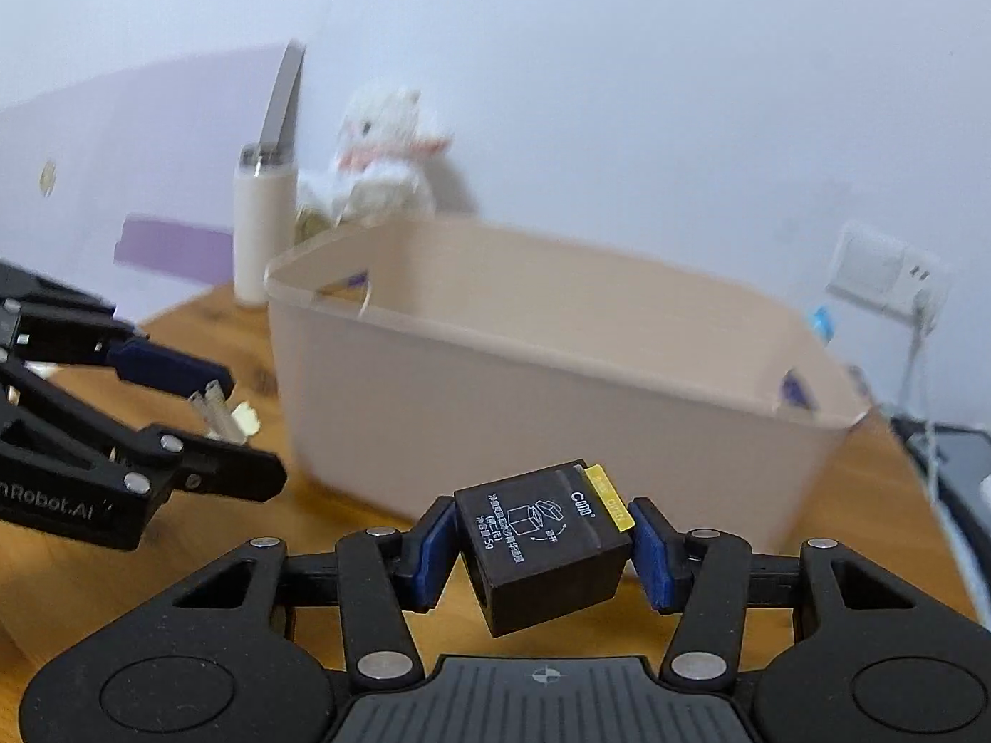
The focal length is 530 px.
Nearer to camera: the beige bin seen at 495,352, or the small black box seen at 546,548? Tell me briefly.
the small black box
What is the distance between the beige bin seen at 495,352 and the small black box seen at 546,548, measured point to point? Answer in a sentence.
My estimate is 95 mm.
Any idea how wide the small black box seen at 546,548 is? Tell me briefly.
40 mm, roughly.
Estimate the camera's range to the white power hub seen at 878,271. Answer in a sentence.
It's 582 mm away.
